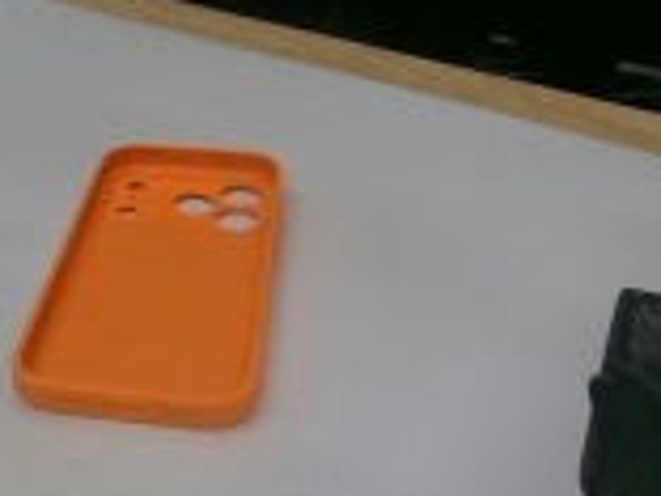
What depth would a depth sensor at the camera report for point x=527, y=332? Give it in m. -> 0.320 m
Compute the depth of point x=239, y=294 in camera coordinates. Give it in m. -> 0.319 m
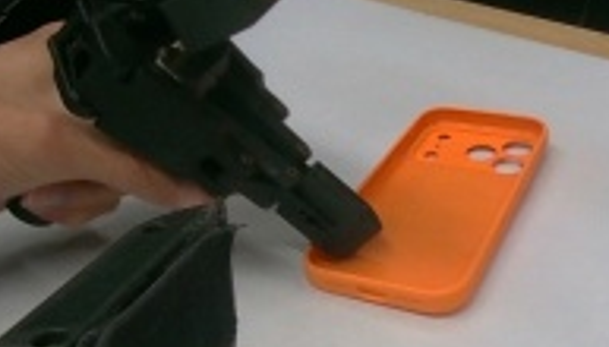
What depth would a depth sensor at the camera report for point x=506, y=276? Give it in m. -> 0.280 m
Compute the depth of point x=134, y=247 in camera coordinates. Give it in m. -> 0.086 m
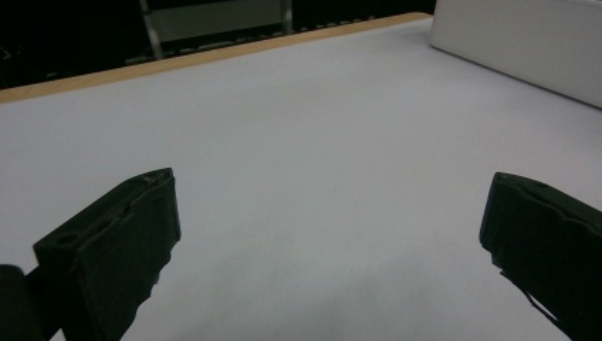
What depth would a depth sensor at the camera report for point x=446, y=138? Give it in m. -> 0.286 m
Compute the depth of point x=438, y=294 in camera coordinates. Give it in m. -> 0.171 m
